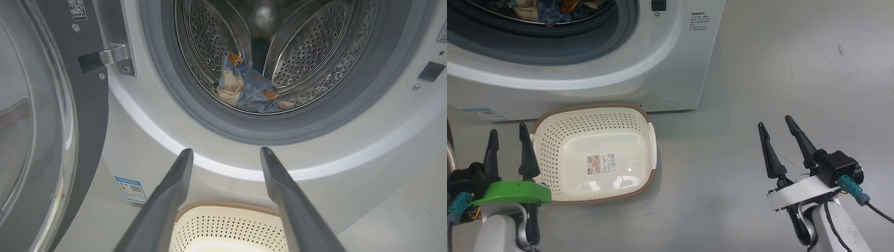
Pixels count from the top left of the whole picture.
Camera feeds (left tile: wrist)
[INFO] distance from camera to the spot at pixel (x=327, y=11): 40.4 centimetres
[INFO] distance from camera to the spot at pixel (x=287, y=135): 27.7 centimetres
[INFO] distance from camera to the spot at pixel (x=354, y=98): 22.4 centimetres
